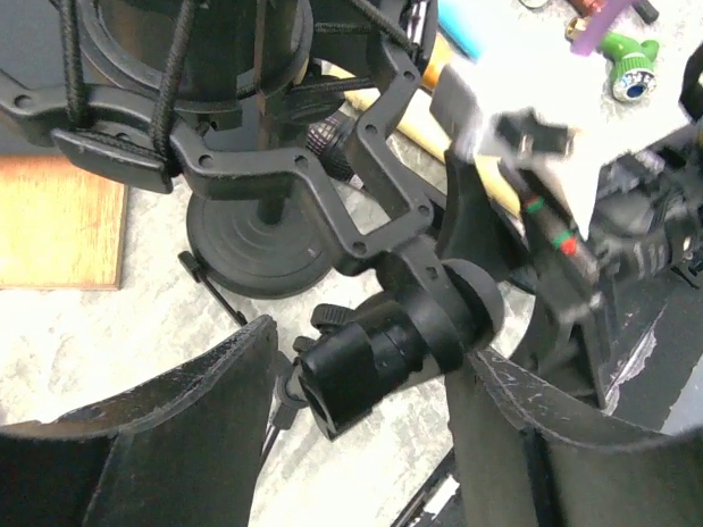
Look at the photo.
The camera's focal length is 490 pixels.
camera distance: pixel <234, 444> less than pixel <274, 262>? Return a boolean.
True
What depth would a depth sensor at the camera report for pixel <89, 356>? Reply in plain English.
Looks like 31.1 cm.
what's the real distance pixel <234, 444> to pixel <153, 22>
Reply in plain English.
Estimated: 10.6 cm.
